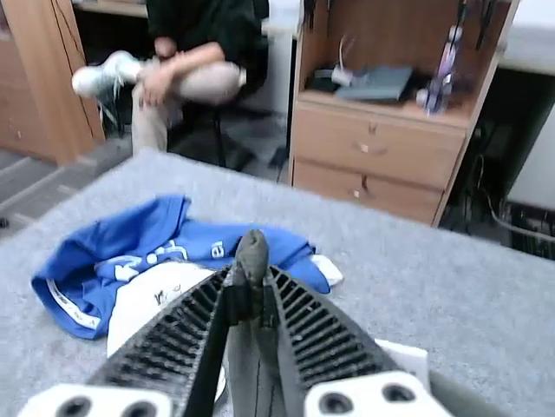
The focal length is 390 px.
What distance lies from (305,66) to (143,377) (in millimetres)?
1247

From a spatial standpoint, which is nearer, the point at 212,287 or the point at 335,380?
the point at 335,380

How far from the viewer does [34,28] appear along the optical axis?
1649mm

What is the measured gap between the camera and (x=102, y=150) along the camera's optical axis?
204.8 cm

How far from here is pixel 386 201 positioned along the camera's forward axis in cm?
132.5

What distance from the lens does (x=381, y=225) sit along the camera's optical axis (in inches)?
20.89

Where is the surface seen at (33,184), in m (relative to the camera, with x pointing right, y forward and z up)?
(-1.093, 1.851, 0.089)

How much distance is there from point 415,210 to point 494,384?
0.99 m

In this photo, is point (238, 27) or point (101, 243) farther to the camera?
point (238, 27)

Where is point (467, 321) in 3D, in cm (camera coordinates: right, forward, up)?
(20.8, 41.0, -12.2)

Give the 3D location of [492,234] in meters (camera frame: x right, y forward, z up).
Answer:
(0.791, 1.388, -0.110)

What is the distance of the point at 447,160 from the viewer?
1.14 m

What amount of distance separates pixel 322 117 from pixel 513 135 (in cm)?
73.0

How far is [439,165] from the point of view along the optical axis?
3.813 feet

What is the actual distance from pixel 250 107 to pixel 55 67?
0.94 metres

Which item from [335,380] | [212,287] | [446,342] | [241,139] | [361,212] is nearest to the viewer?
[335,380]

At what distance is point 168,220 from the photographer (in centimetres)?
52.0

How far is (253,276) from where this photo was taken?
124 mm

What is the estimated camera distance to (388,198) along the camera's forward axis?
1.31 m

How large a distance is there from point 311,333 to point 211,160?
71.20 inches

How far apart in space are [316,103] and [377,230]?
77.1cm

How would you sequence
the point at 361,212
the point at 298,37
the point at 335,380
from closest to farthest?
the point at 335,380 → the point at 361,212 → the point at 298,37

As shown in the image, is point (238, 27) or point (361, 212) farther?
point (238, 27)
